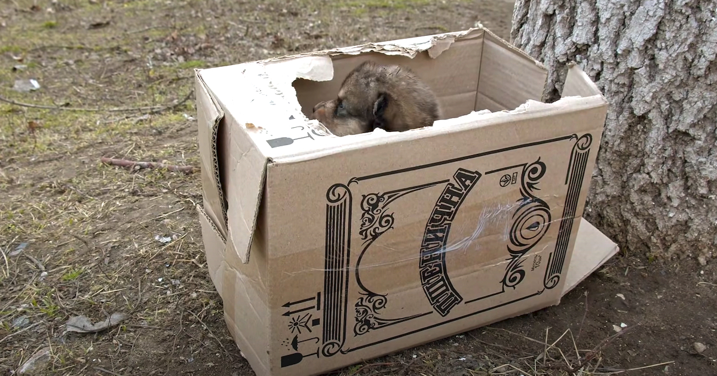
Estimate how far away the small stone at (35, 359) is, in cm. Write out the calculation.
Endpoints: (17, 374), (50, 348)
Physical size ≈ 13.6 cm
Apparent size = sqrt((50 - 17)^2 + (374 - 348)^2) = 42 px
Focal length ≈ 610 px
Distance from the camera = focal length * physical size / apparent size = 610 * 13.6 / 42 = 197.5 cm
